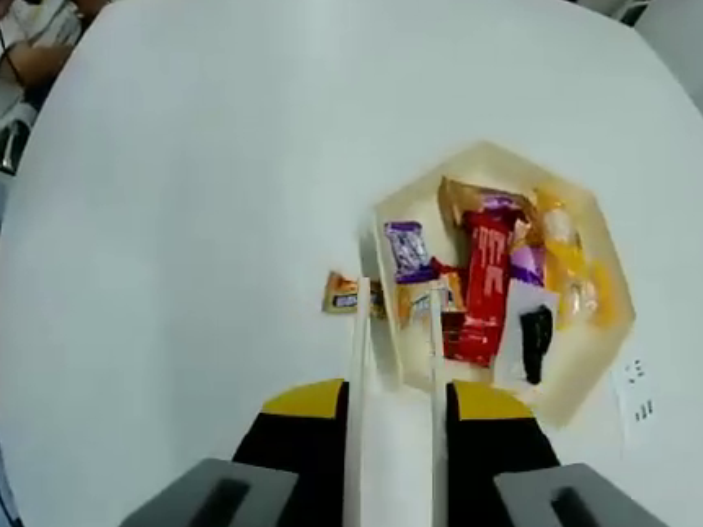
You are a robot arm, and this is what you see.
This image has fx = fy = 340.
Question: Which one's nearer, the surface at (x=467, y=403) or the surface at (x=578, y=199)?
Answer: the surface at (x=467, y=403)

Question: Which one's nearer, the surface at (x=415, y=485) or the surface at (x=183, y=44)?
Answer: the surface at (x=415, y=485)

Question: Which one's nearer, the surface at (x=495, y=302) or the surface at (x=459, y=5)?
Answer: the surface at (x=495, y=302)

Question: Camera-to-surface at (x=509, y=294) range?
Answer: about 198 millimeters

Question: So how far is the surface at (x=495, y=302) from the surface at (x=459, y=5)?
Answer: about 449 millimeters

